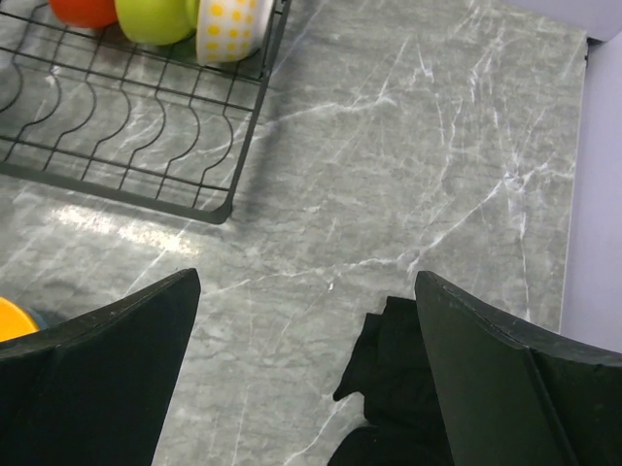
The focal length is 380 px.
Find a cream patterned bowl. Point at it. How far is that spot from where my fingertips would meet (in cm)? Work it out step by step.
Where the fingertips would meet: at (304, 278), depth ≈ 14.9 cm
Cream patterned bowl: at (231, 26), depth ≈ 33.6 cm
Ahead = object depth − fingertip depth = 33.6 − 14.9 = 18.7 cm
Right of the fingertips ≈ -7.1 cm
Down from the fingertips ≈ -20.0 cm
Distance = √(ahead² + right² + down²) = √(18.7² + (-7.1)² + (-20.0)²) = 28.3 cm
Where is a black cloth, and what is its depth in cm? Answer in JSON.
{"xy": [387, 369], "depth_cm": 35.4}
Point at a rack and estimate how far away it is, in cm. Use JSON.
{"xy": [109, 116], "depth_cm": 39.8}
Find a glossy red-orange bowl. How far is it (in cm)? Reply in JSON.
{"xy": [81, 14], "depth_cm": 34.9}
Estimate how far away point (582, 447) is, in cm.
6.1
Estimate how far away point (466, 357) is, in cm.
10.0
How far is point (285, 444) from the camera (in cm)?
35.8
